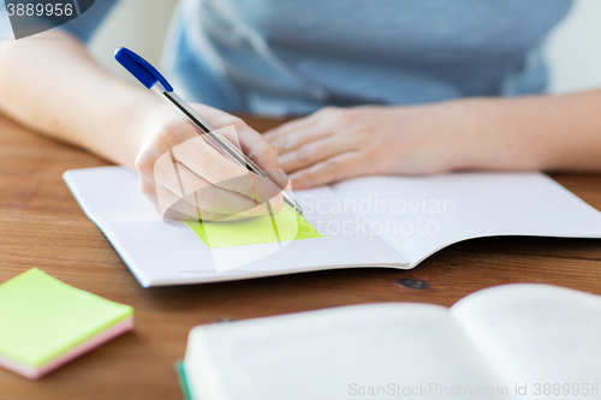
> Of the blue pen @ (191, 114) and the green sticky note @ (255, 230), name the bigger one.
the blue pen
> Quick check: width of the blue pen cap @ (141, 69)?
0.011 m
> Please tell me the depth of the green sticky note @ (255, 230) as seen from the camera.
0.446 m
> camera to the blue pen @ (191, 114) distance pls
0.438 m
